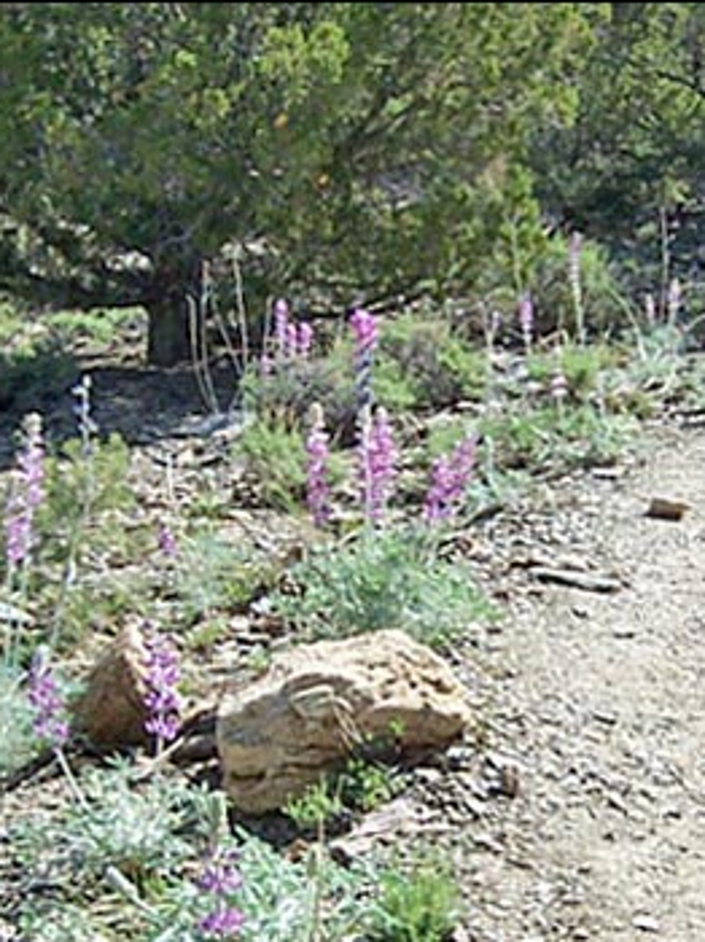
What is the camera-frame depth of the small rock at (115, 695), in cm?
455.1
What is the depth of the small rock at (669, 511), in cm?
680.9
